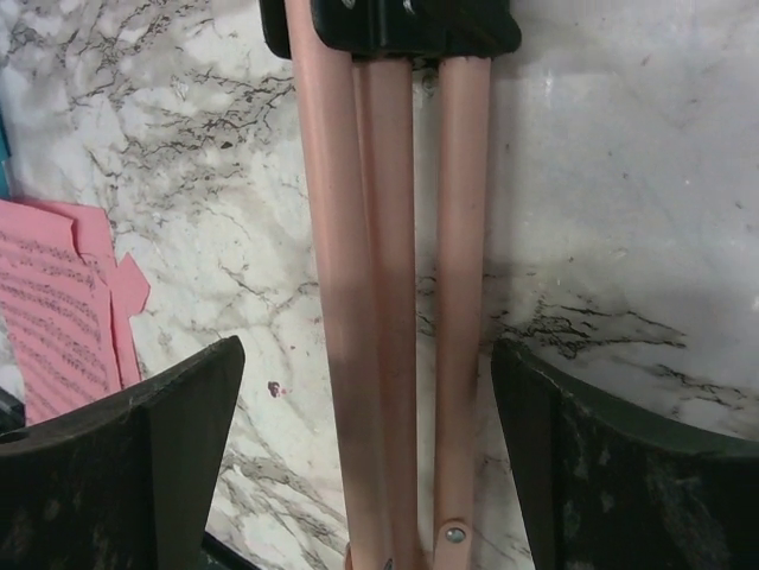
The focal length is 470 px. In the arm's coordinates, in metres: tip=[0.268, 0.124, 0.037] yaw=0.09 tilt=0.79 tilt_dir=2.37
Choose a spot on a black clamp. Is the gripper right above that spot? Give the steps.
Black clamp: pixel (368, 29)
Going straight down, the gripper lands at: (406, 324)
Error right in the image ~ 0.018 m, after correcting for the viewing angle (in raw pixels, the point is left of the landing spot)
Error up in the image ~ 0.087 m
Image right, in the arm's axes = (cos(yaw), sin(yaw)) = (cos(0.09), sin(0.09)) = (0.996, 0.090)
Image up, in the arm's axes = (-sin(yaw), cos(yaw)) = (-0.090, 0.996)
Move = error right * image right + error up * image up = 0.018 * (0.996, 0.090) + 0.087 * (-0.090, 0.996) = (0.010, 0.088) m
Goal = tip + move = (0.268, 0.124) + (0.010, 0.088) = (0.278, 0.212) m
Distance to move = sqrt(0.010**2 + 0.088**2) = 0.089 m
Lined up (within 0.02 m)? 0.089 >= 0.02, so no
